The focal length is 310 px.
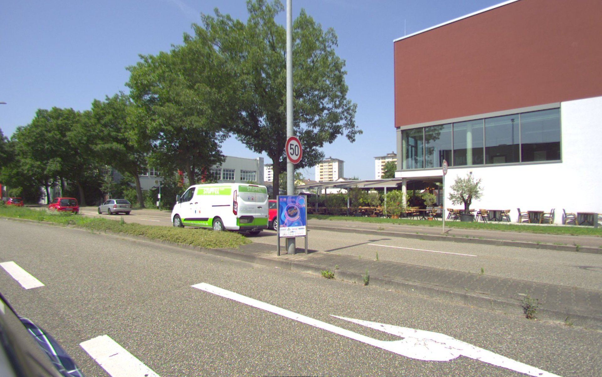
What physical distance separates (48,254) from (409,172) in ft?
75.4

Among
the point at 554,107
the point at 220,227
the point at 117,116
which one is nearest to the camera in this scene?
the point at 220,227

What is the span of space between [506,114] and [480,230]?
10971 mm

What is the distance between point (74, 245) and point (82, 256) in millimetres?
2394

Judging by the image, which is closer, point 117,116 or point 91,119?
point 91,119

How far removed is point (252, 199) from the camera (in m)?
10.4

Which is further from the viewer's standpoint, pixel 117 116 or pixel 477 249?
pixel 117 116

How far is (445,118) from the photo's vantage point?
23.2 m

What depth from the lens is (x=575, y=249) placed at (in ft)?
32.0

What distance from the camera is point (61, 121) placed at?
5034cm

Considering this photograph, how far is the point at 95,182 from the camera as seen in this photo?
179ft

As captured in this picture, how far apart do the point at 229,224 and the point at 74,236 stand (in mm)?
6129

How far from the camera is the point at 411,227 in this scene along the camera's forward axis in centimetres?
1538

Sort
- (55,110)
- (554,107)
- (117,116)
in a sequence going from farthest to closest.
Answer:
(55,110) > (117,116) > (554,107)

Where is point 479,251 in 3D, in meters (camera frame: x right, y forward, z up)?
(5.51, 9.39, -1.86)

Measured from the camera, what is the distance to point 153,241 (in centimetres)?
961

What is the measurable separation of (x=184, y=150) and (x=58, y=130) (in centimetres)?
3368

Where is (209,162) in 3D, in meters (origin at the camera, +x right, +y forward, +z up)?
(-9.20, 33.12, 2.53)

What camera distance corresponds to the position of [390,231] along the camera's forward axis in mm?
14224

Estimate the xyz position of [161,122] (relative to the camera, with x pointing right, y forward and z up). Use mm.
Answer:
(-10945, 25404, 5089)

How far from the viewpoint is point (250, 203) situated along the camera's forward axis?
10.4 m

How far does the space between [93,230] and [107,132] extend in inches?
1102

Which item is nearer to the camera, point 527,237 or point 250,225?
point 250,225
